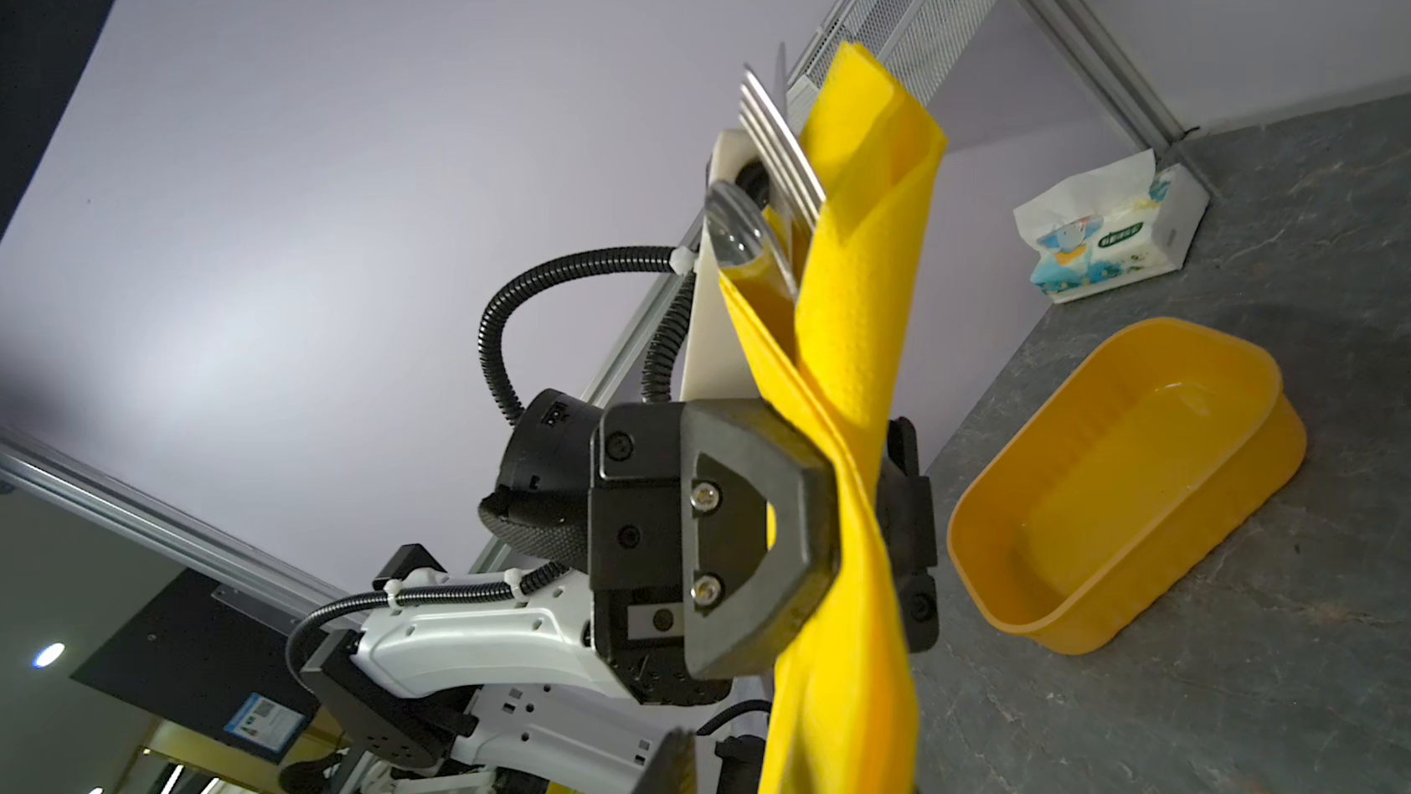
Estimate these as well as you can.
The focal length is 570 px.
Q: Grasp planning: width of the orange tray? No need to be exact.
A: 16 cm
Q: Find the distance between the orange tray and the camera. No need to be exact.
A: 45 cm
